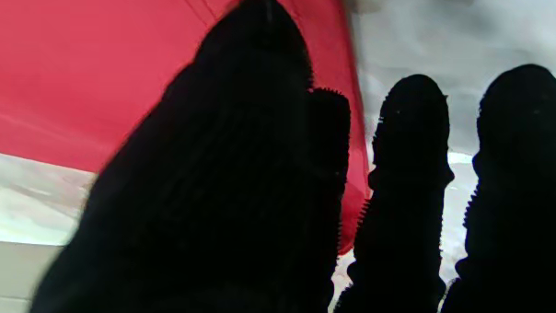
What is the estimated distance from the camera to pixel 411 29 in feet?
0.456

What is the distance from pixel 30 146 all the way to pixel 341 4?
258 mm

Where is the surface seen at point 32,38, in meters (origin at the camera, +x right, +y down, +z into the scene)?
(-0.097, -0.048, 0.212)

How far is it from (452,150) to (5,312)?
1.891 ft

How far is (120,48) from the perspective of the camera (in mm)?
196

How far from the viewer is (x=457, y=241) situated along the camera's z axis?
10.44 inches

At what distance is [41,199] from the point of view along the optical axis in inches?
17.66

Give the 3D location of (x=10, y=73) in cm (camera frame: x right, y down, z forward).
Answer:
(-12.2, -3.9, 24.7)

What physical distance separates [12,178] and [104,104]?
216 mm

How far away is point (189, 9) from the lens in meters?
0.162

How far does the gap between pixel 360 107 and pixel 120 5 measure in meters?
0.089

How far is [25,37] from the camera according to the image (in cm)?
21.3

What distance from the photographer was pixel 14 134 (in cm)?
32.1

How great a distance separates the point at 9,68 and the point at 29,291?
0.446 metres

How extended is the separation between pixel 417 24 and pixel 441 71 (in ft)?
0.070

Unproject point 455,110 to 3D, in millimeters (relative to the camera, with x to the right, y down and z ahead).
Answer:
(61, -16, 165)

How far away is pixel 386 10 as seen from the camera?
0.136 metres

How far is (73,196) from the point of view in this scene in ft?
1.332

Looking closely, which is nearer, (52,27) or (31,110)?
(52,27)
